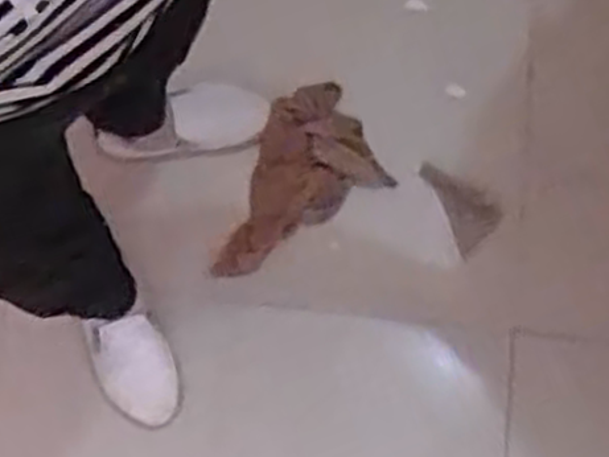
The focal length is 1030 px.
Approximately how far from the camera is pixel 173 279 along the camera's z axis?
1298 mm

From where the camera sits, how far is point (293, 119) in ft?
4.397

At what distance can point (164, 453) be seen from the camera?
48.96 inches

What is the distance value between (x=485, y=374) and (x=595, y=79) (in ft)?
1.415

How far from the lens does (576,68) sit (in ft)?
4.613

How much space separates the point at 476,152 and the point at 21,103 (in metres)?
1.013

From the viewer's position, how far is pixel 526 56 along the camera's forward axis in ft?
4.615

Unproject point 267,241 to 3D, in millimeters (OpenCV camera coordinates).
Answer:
(-47, 15, 1311)

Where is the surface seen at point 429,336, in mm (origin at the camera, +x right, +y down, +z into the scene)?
(162, 138, 1331)

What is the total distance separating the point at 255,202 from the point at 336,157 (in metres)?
0.121

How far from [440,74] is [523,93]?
0.115m

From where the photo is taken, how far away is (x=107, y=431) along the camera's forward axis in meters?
1.233

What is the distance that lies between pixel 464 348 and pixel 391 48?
0.417 metres

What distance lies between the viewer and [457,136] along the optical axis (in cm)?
137.7

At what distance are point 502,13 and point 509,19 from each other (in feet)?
0.039

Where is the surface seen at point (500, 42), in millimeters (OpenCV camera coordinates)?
(270, -257, 1410)

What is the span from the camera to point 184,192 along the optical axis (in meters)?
1.323

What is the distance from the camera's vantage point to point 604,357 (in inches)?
51.14
